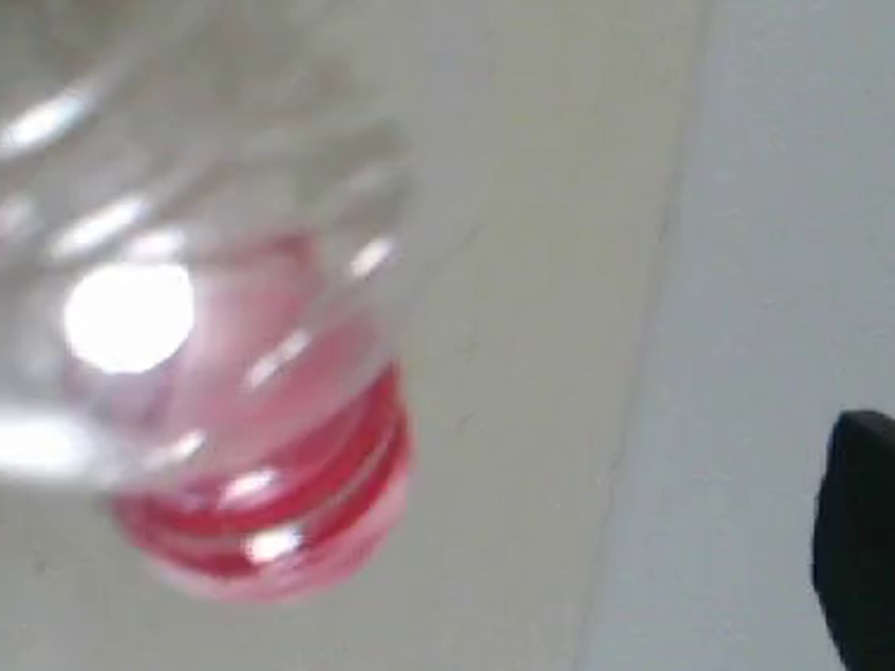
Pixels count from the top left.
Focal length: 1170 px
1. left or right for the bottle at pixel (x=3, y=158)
Left
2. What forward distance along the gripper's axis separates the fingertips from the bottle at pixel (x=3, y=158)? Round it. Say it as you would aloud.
One centimetre
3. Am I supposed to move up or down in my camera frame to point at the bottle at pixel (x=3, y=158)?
Up
